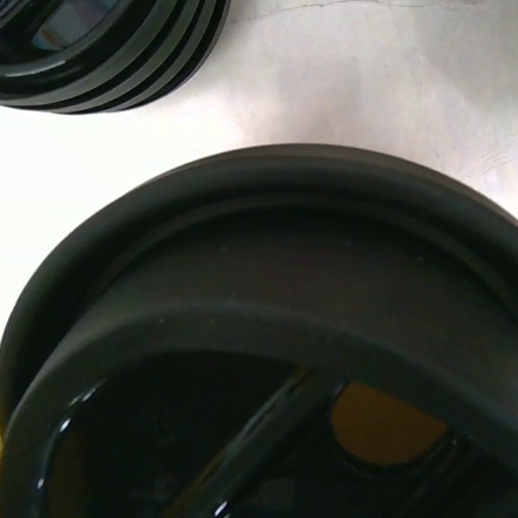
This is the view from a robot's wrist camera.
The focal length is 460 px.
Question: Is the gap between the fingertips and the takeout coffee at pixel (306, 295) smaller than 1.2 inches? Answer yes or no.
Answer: no

